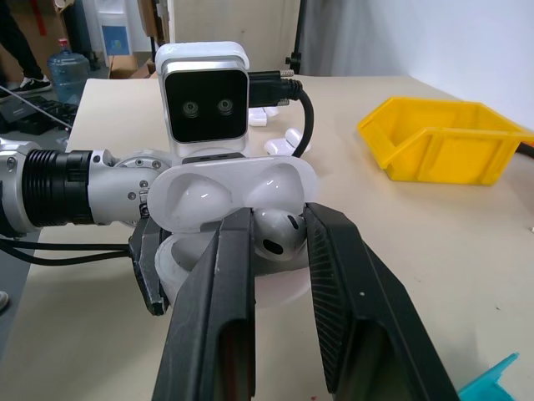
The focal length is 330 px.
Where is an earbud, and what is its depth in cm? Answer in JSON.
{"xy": [279, 230], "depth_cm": 10.0}
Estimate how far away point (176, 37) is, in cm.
103.6
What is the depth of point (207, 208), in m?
0.11
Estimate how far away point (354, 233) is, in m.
0.08
